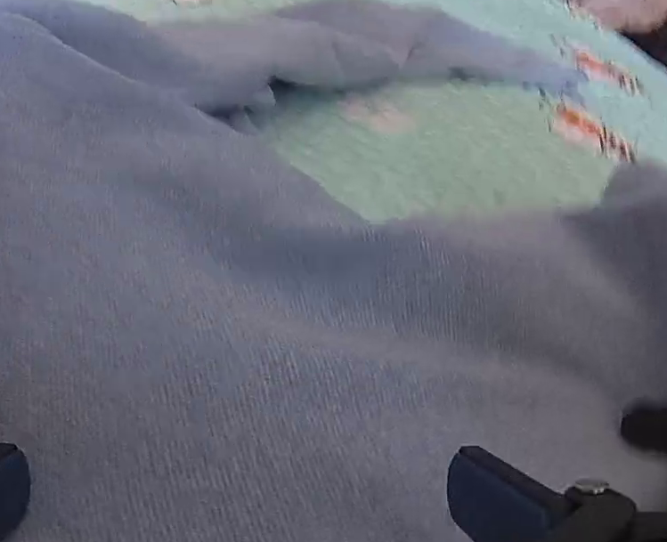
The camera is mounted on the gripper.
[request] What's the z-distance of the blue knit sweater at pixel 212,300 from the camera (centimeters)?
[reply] 19.4
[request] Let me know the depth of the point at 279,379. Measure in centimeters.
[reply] 18.4
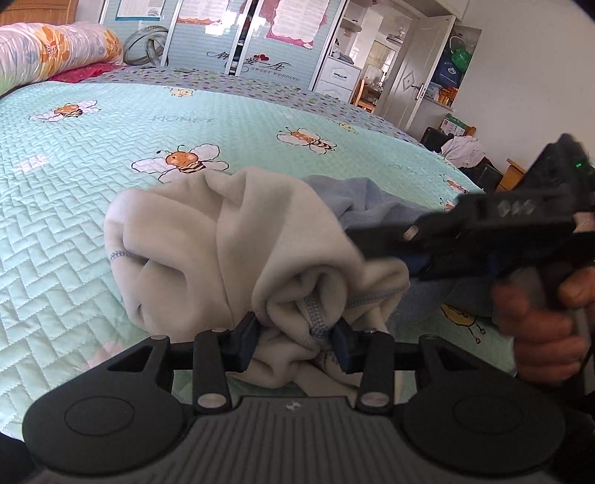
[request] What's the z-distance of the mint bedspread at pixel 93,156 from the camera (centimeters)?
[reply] 29.2
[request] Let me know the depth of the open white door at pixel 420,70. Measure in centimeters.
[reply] 228.2
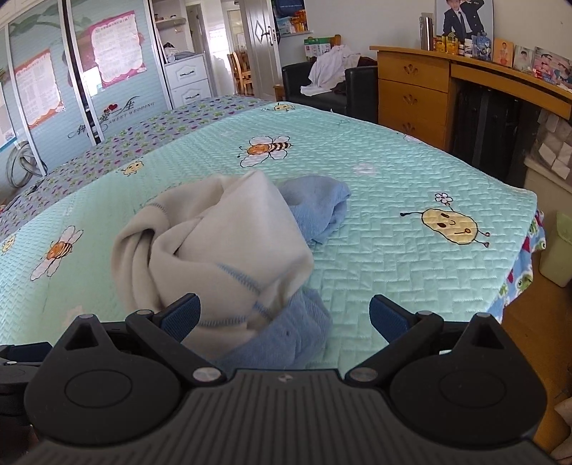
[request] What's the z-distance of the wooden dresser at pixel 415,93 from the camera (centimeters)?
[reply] 99.7
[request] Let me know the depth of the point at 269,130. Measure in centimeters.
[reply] 71.5
